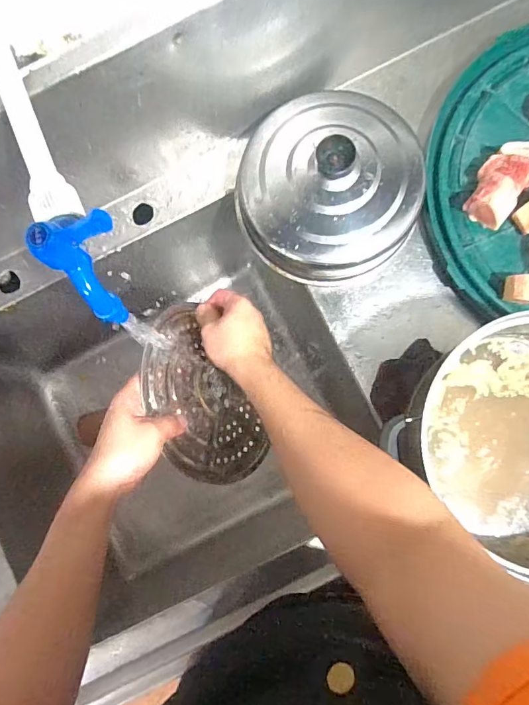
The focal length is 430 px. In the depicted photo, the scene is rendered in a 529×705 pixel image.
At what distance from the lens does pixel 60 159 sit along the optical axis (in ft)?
1.584

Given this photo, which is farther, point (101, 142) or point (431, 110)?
point (431, 110)

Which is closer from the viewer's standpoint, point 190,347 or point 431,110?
point 190,347

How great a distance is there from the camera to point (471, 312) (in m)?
0.542

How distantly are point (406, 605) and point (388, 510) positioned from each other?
0.206 ft

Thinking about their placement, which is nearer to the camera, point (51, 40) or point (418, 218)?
point (51, 40)

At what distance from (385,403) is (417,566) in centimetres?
26.2

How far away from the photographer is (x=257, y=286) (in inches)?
33.20

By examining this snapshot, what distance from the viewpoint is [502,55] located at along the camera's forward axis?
62.3cm

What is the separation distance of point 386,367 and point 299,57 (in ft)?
1.239

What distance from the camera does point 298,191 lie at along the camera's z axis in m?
0.527

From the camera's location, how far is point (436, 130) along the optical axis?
23.49 inches

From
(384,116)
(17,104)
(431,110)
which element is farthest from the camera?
(431,110)

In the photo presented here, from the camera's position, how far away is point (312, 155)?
0.528 meters

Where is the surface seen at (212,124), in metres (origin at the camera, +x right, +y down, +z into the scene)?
(-0.066, -0.285, 0.568)

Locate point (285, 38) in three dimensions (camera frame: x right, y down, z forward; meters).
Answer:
(0.022, -0.338, 0.498)

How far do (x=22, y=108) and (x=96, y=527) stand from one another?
36.7 cm

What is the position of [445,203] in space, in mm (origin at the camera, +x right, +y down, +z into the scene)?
(227, -185, 575)

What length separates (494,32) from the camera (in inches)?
25.81

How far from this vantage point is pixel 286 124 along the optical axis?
0.546 metres

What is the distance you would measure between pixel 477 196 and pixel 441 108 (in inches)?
5.60

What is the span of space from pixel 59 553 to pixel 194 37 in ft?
1.651

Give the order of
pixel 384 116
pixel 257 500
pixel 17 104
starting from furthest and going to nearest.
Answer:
pixel 257 500 → pixel 384 116 → pixel 17 104
